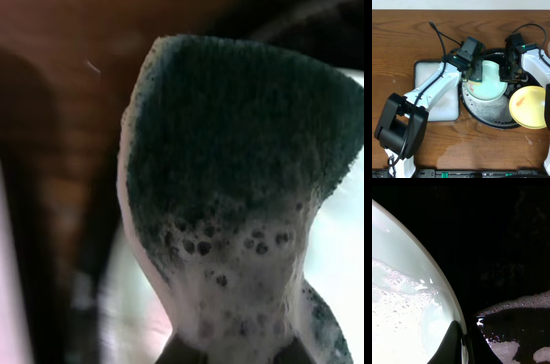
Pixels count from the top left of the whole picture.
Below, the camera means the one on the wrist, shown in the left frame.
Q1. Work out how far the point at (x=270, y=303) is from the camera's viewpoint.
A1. 0.076 metres

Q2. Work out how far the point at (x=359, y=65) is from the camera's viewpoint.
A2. 0.167 metres

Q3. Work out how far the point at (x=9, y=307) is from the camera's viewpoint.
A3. 0.138 metres

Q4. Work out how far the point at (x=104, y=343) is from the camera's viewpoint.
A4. 0.167 metres

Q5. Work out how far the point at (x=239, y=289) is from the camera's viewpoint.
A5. 0.077 metres

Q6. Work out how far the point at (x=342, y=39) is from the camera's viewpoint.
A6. 0.166 metres

